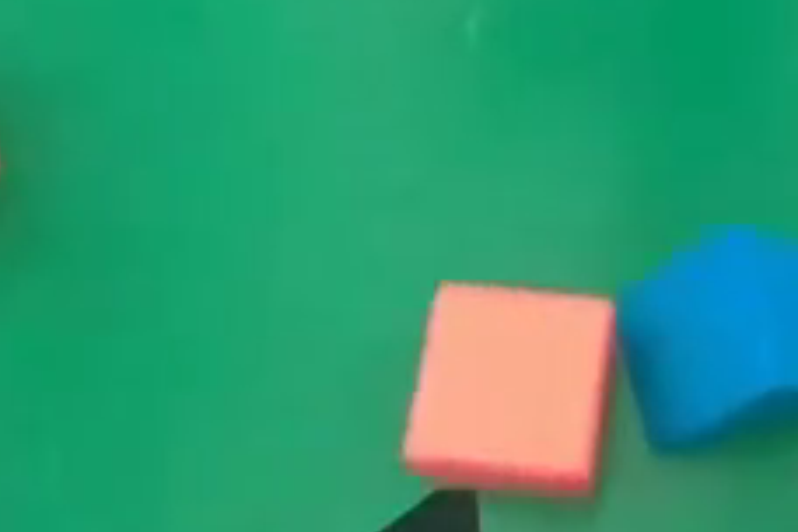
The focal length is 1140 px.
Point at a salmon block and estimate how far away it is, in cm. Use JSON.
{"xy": [509, 386], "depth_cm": 18.1}
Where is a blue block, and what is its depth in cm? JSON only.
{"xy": [743, 341], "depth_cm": 17.8}
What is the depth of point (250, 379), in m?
0.204
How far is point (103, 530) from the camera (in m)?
0.196
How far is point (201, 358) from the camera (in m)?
0.207
